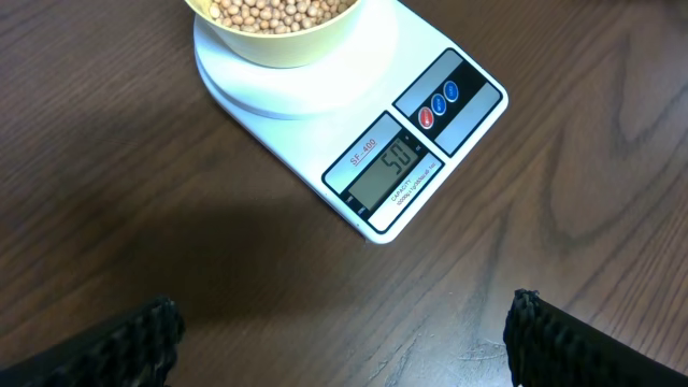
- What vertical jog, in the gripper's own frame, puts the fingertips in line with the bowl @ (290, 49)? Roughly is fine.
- 6 cm up
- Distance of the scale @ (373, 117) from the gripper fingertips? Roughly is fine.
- Approximately 17 cm
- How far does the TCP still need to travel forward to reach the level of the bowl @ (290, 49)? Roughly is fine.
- Approximately 15 cm
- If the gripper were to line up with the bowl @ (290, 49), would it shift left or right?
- Left
